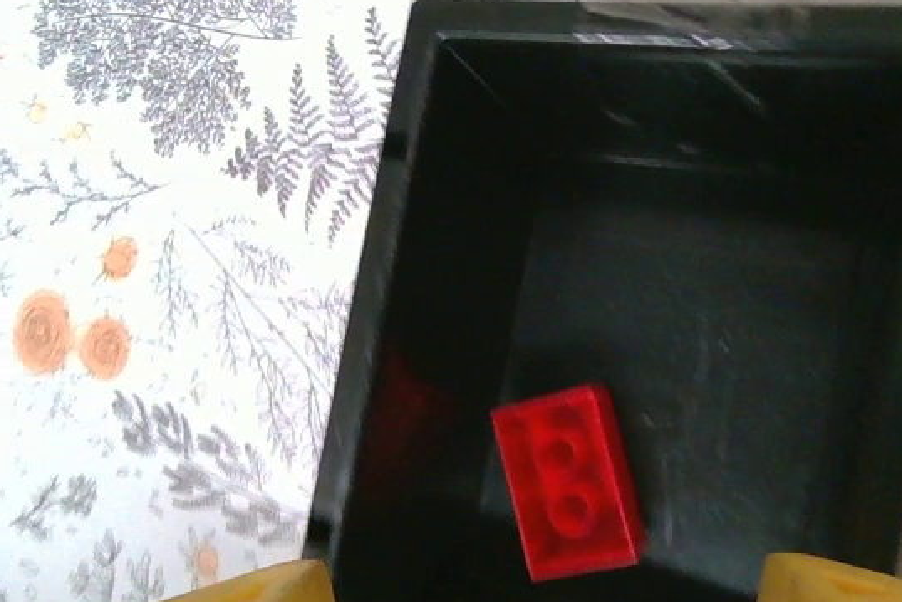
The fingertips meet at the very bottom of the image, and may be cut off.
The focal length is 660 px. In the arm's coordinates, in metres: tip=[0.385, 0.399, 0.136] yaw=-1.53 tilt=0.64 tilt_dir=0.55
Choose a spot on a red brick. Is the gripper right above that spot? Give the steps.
Red brick: pixel (567, 480)
Where the gripper would land: (669, 494)
Gap right in the image ≈ -0.025 m
Gap up in the image ≈ 0.006 m
Image right, in the arm's axes = (cos(yaw), sin(yaw)) = (cos(-1.53), sin(-1.53)) = (0.041, -0.999)
Image up, in the arm's axes = (-sin(yaw), cos(yaw)) = (0.999, 0.041)
Move = gap right * image right + gap up * image up = -0.025 * (0.041, -0.999) + 0.006 * (0.999, 0.041) = (0.005, 0.025) m
Goal = tip + move = (0.385, 0.399) + (0.005, 0.025) = (0.390, 0.424) m
Distance to move = sqrt(0.005^2 + 0.025^2) = 0.025 m
Lined up (within 0.02 m)? 0.025 >= 0.02, so no
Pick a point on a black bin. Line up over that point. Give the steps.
Black bin: pixel (418, 272)
Where the gripper would land: (669, 494)
Gap right in the image ≈ -0.046 m
Gap up in the image ≈ 0.059 m
Image right, in the arm's axes = (cos(yaw), sin(yaw)) = (cos(-1.53), sin(-1.53)) = (0.041, -0.999)
Image up, in the arm's axes = (-sin(yaw), cos(yaw)) = (0.999, 0.041)
Move = gap right * image right + gap up * image up = -0.046 * (0.041, -0.999) + 0.059 * (0.999, 0.041) = (0.057, 0.048) m
Goal = tip + move = (0.385, 0.399) + (0.057, 0.048) = (0.442, 0.447) m
Distance to move = sqrt(0.057^2 + 0.048^2) = 0.075 m
Already lined up (within 0.02 m)? 0.075 >= 0.02, so no
